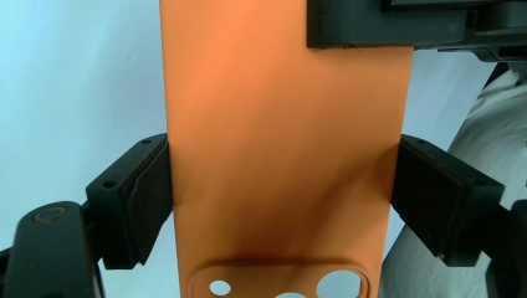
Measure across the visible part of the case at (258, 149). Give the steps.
True size ≈ 6.9 cm
Edges: (169, 149), (397, 149)
Size in pixels = 397 − 169 = 228 px
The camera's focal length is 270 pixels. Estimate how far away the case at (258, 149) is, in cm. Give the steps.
Distance = focal length × true size ÷ size in pixels = 270 × 6.9 ÷ 228 = 8.2 cm
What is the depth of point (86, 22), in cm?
16.8
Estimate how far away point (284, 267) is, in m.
0.091
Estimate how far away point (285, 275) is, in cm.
9.2
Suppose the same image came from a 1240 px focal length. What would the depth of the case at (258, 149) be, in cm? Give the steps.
Distance = focal length × true size ÷ size in pixels = 1240 × 6.9 ÷ 228 = 37.5 cm
